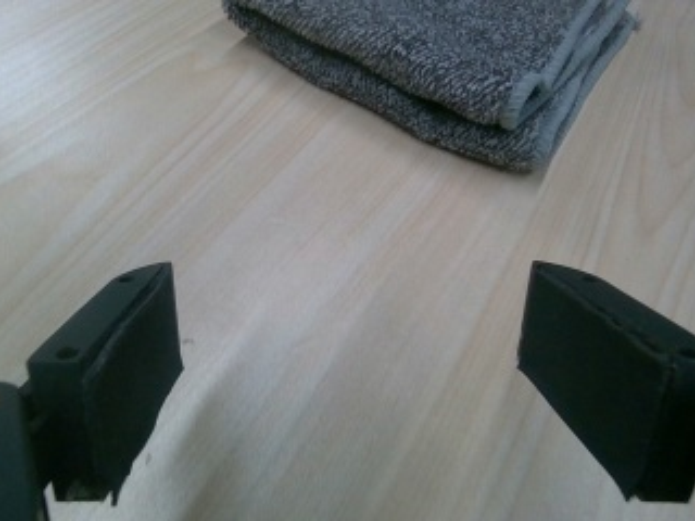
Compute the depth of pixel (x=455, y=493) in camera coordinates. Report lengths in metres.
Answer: Around 0.122m.
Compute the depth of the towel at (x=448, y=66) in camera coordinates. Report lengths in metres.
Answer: Around 0.170m.
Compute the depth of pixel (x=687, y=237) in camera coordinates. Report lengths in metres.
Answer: Around 0.180m.
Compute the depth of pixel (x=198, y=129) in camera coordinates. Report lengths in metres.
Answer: Around 0.174m.
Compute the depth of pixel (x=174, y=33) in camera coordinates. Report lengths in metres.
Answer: Around 0.201m.
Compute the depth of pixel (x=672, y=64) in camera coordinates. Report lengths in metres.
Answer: Around 0.237m.
